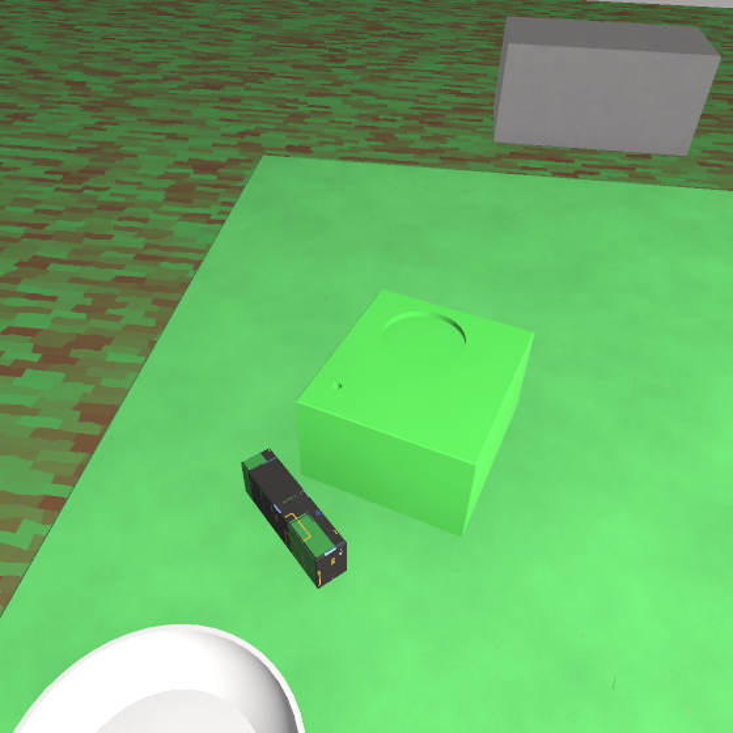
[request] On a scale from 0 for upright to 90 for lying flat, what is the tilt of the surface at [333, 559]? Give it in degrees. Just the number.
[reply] 1
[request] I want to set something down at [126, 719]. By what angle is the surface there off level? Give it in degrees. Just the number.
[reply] 0
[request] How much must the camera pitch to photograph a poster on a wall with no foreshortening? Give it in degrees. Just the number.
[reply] 42
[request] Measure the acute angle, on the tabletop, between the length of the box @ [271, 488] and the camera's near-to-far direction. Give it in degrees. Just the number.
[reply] 37
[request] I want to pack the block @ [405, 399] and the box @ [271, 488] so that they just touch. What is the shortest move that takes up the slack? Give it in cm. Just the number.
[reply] 1.4
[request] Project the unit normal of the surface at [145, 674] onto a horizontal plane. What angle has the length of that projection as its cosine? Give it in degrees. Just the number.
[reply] 43
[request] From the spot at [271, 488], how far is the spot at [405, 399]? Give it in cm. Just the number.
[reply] 7.9
